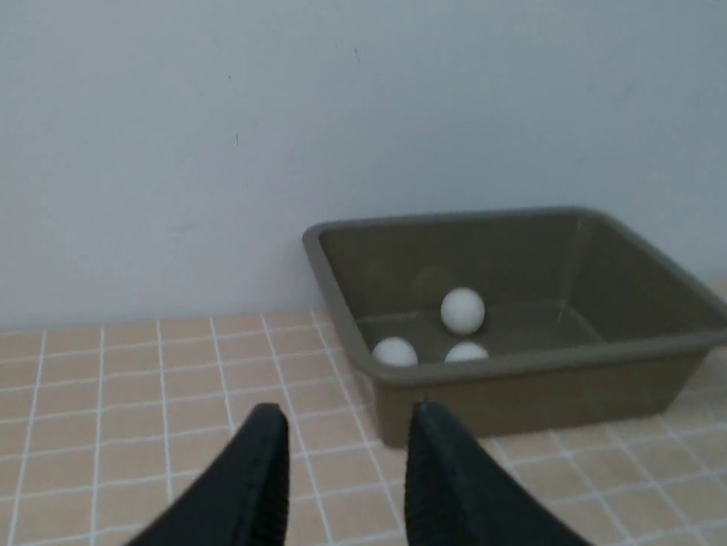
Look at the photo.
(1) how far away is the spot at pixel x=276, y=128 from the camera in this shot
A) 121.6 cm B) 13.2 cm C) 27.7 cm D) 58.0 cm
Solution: D
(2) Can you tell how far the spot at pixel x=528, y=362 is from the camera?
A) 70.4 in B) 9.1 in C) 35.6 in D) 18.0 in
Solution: D
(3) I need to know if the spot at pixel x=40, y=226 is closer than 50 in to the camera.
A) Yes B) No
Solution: A
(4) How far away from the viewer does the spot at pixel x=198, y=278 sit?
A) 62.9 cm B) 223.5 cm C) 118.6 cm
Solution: A
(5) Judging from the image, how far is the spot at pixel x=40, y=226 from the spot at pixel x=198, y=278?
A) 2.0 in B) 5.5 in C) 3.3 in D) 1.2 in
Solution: B
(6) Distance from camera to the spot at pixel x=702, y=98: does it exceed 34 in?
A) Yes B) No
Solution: B
